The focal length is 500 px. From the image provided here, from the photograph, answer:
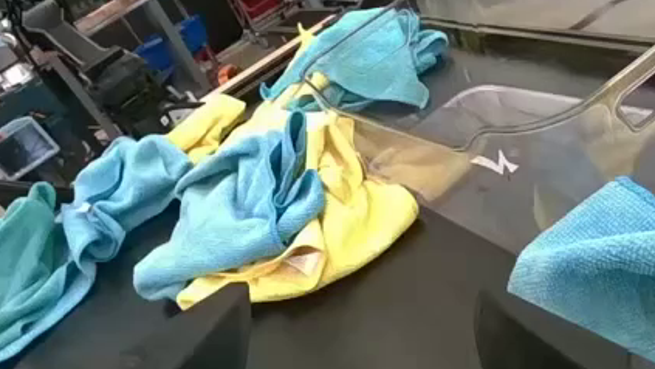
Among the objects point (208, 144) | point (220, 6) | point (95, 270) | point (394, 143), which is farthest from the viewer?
point (220, 6)

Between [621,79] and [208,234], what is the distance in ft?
0.943

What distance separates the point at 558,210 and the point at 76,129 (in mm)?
2797

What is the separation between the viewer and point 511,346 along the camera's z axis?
3.47 inches

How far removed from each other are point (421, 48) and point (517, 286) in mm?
408

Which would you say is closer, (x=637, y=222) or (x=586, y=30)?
(x=637, y=222)

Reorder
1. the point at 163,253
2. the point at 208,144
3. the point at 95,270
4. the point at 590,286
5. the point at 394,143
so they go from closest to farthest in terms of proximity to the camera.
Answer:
the point at 590,286
the point at 394,143
the point at 163,253
the point at 95,270
the point at 208,144

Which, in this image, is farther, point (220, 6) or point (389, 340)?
point (220, 6)

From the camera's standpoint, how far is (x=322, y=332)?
325mm

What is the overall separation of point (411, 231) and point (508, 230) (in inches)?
3.14

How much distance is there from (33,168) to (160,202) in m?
2.385

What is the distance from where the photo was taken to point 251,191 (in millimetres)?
416

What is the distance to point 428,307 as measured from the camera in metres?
0.301

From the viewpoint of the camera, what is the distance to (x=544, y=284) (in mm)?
190

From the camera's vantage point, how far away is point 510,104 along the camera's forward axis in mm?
443

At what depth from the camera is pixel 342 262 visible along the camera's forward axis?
1.134 ft

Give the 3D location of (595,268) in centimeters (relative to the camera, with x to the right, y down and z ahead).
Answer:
(9.6, 3.0, 17.9)

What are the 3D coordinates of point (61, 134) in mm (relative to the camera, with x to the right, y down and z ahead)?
(-1391, -261, 2616)

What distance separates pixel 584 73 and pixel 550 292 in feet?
0.978

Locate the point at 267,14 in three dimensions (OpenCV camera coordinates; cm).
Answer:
(-47.5, -132.4, 402.6)

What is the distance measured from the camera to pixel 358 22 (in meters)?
0.606

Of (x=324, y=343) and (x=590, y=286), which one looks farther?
(x=324, y=343)

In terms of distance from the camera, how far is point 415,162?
345mm
